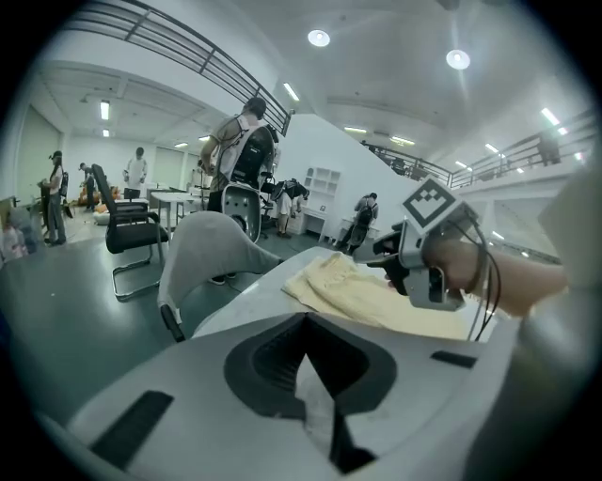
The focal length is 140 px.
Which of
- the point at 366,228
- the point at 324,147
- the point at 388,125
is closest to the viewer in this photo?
the point at 366,228

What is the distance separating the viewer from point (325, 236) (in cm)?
414.0

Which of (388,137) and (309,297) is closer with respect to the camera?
(309,297)

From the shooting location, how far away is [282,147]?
419.5 centimetres

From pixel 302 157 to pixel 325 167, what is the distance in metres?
0.84

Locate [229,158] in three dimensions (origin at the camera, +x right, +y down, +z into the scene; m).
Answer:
(-0.497, -0.567, 0.823)

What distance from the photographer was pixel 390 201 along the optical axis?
342.7 cm

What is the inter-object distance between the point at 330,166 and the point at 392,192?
1856 mm

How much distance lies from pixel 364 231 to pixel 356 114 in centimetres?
693.1

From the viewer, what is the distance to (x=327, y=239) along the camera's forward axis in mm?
4093

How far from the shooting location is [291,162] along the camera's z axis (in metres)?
4.15

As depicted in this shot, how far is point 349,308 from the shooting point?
26.6 centimetres

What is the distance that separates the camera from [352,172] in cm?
359.4

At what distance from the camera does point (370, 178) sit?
347.9 cm

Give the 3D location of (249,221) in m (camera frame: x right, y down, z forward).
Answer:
(-0.434, -0.166, 1.105)

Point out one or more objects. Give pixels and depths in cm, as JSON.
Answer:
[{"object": "pants", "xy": [343, 287], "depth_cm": 34.2}]

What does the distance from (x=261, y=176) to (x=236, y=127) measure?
421 millimetres

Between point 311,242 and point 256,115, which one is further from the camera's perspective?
point 311,242
